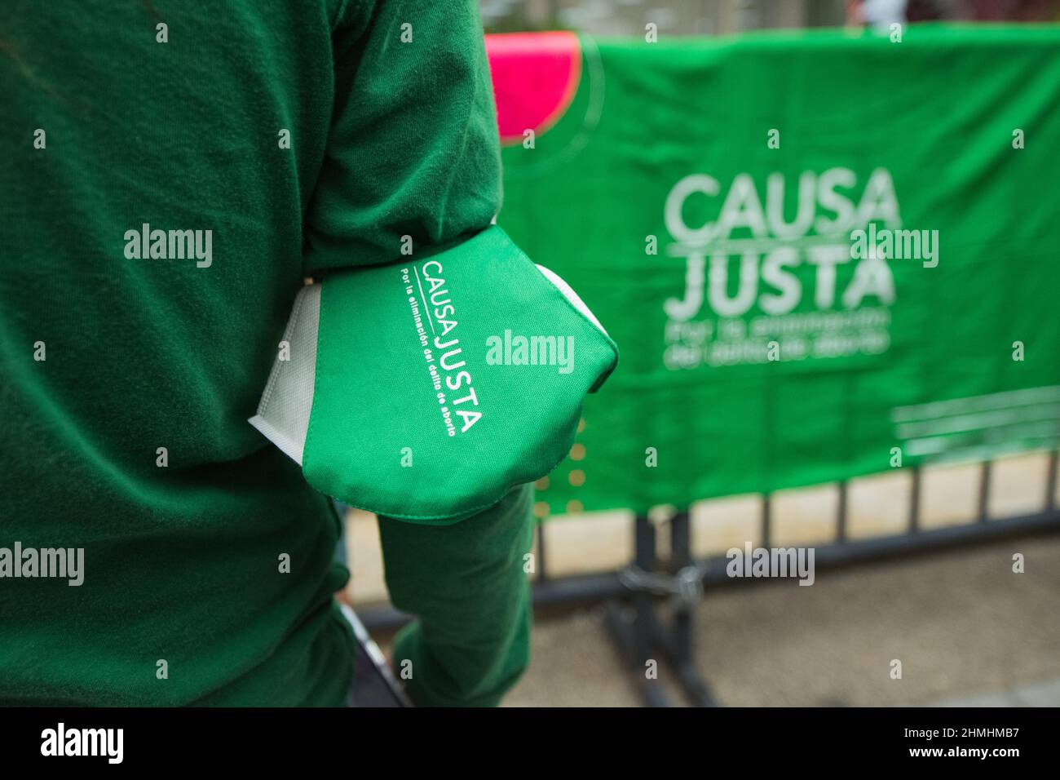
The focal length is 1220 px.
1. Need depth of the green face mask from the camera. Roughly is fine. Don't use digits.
Six hundred seventy-three millimetres.
